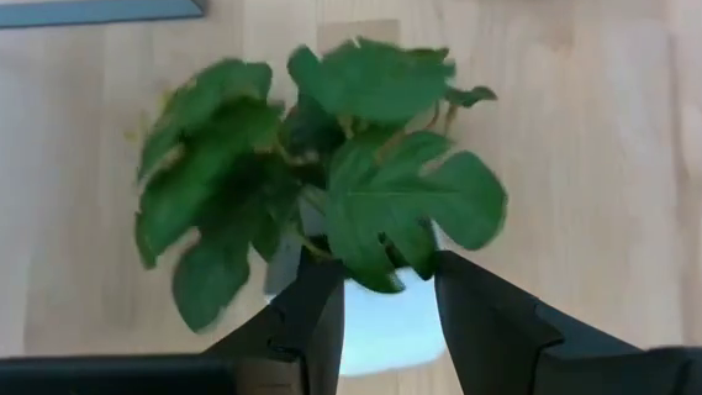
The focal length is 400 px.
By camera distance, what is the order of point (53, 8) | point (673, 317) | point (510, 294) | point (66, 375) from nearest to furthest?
point (66, 375), point (510, 294), point (673, 317), point (53, 8)

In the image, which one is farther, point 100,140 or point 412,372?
point 100,140

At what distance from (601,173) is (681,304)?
74 millimetres

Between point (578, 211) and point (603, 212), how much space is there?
0.041ft

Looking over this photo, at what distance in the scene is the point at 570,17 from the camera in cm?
21.5

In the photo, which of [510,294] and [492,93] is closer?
[510,294]

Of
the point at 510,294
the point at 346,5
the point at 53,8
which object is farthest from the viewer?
the point at 53,8

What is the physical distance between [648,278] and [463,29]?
0.162 m

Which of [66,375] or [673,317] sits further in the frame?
[673,317]

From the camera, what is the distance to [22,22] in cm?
26.6

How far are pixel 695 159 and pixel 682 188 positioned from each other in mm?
16

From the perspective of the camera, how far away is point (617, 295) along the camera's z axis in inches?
7.92

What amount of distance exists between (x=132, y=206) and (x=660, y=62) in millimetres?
309

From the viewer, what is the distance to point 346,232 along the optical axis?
0.335ft

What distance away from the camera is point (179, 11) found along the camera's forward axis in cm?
25.1

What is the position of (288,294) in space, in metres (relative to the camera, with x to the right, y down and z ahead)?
(-0.013, 0.019, 0.080)

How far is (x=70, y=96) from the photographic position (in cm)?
25.8

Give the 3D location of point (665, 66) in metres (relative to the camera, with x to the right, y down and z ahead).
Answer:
(0.163, -0.068, 0.206)

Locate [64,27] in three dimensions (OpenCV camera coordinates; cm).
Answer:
(-19.2, -11.4, 26.3)

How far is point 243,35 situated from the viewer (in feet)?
0.800

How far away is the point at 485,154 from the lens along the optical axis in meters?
0.216

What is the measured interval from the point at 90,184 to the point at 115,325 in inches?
3.52

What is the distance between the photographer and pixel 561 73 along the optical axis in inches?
8.40
